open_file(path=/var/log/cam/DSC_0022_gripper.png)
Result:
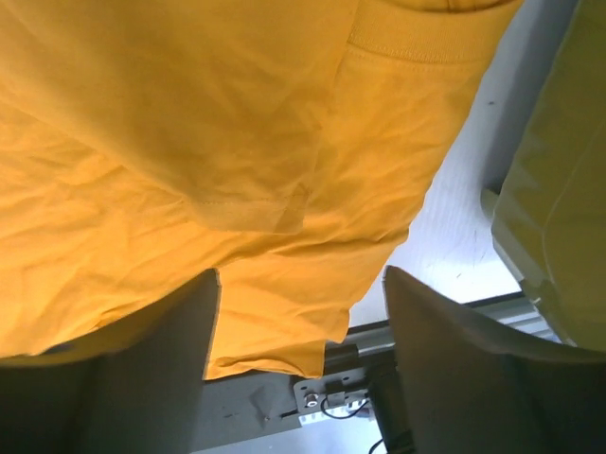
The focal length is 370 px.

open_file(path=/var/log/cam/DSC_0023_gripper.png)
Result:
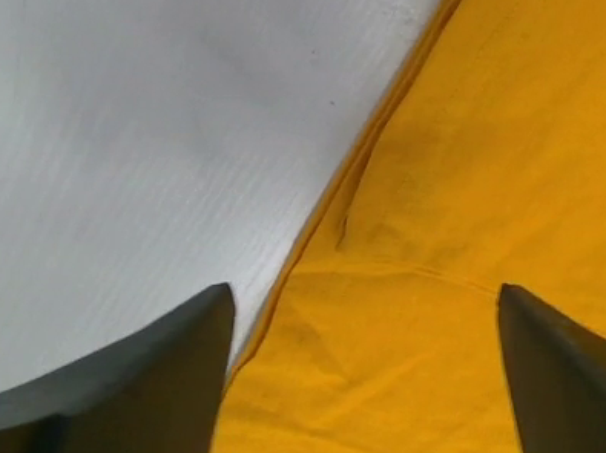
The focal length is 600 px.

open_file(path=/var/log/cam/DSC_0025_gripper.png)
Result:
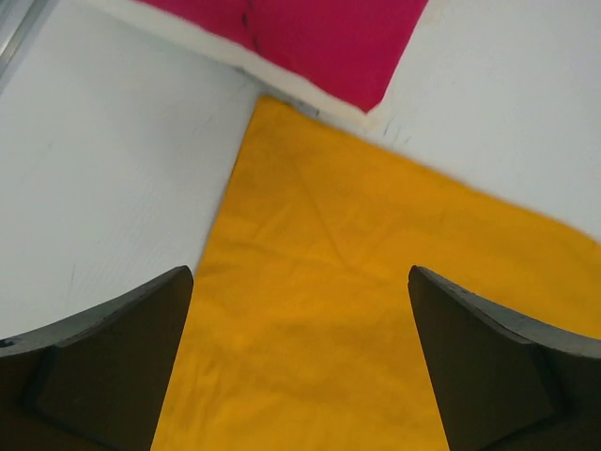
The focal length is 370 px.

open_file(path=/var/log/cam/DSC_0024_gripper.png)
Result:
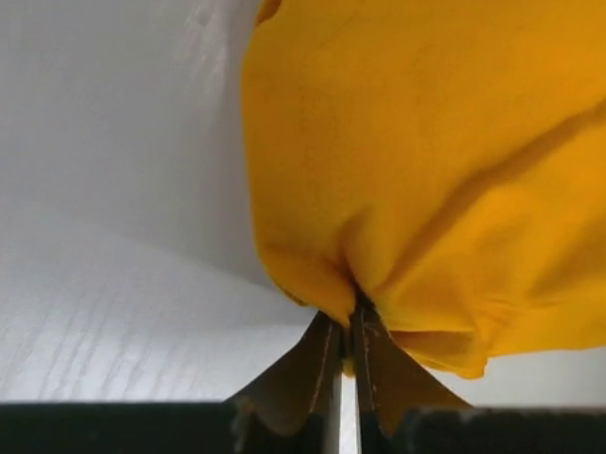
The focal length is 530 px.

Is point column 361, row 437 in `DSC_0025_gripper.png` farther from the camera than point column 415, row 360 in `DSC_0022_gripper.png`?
Yes.
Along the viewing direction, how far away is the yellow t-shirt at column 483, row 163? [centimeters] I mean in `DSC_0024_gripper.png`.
13.9 centimetres.
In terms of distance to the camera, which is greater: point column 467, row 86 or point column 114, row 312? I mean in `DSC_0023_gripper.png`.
Point column 114, row 312.
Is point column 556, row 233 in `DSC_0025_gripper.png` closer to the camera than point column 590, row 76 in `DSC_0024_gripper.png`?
No.
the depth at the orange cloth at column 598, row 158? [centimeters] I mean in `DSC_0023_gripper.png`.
18.4 centimetres.
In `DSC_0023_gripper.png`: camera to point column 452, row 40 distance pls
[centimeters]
17.0 centimetres.
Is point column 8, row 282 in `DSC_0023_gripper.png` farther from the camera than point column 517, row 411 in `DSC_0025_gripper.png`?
Yes.
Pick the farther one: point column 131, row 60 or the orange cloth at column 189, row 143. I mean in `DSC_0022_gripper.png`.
The orange cloth at column 189, row 143.
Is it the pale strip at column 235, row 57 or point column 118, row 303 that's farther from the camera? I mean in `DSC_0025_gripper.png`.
The pale strip at column 235, row 57.
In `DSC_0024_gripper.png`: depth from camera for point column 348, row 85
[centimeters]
12.4 centimetres.
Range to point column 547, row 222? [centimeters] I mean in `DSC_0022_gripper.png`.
17.1 centimetres.
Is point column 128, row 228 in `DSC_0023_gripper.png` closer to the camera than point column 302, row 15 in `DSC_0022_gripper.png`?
No.
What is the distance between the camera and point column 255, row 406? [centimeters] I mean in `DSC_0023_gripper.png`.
22.0 centimetres.
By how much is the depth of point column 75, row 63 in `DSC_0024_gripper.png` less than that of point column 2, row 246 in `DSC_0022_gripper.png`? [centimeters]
8.4 centimetres.
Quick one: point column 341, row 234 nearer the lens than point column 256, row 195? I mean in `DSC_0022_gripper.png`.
No.
